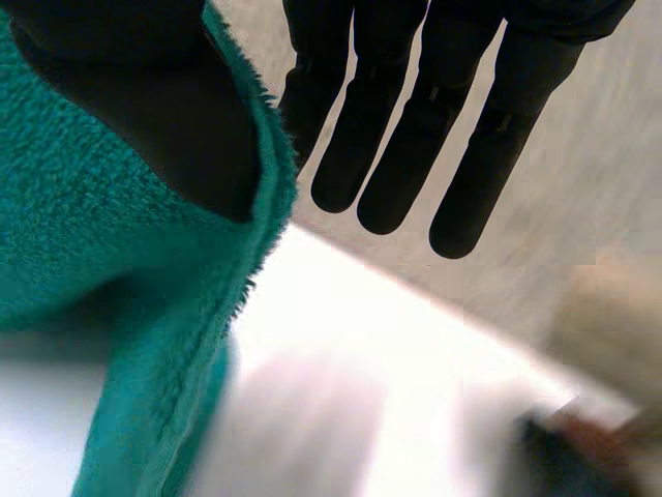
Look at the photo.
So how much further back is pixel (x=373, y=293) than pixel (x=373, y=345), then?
Around 130 millimeters

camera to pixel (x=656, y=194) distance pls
Around 500 millimeters

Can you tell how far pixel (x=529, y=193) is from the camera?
Around 543 millimeters

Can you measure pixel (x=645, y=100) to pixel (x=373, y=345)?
Around 441 millimeters

